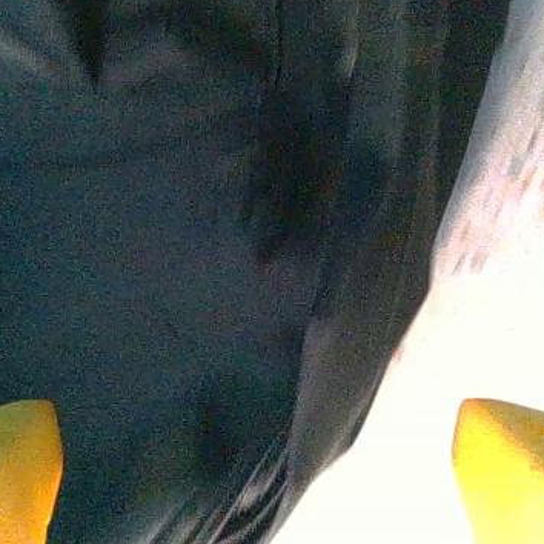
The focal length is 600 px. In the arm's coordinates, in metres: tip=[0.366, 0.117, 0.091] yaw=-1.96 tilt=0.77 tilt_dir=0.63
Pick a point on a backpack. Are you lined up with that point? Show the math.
Backpack: at (137, 217)
Spot straight below the gripper: (342, 381)
Offset right in the picture ≈ -0.098 m
Offset up in the picture ≈ 0.023 m
Picture right, in the arm's axes = (cos(yaw), sin(yaw)) = (cos(-1.96), sin(-1.96)) = (-0.379, -0.925)
Picture up, in the arm's axes = (-sin(yaw), cos(yaw)) = (0.925, -0.379)
Move = offset right * picture right + offset up * picture up = -0.098 * (-0.379, -0.925) + 0.023 * (0.925, -0.379) = (0.058, 0.082) m
Goal = tip + move = (0.366, 0.117) + (0.058, 0.082) = (0.424, 0.199) m
Length of the move = sqrt(0.058^2 + 0.082^2) = 0.100 m
Lined up (within 0.02 m)? 0.100 >= 0.02, so no
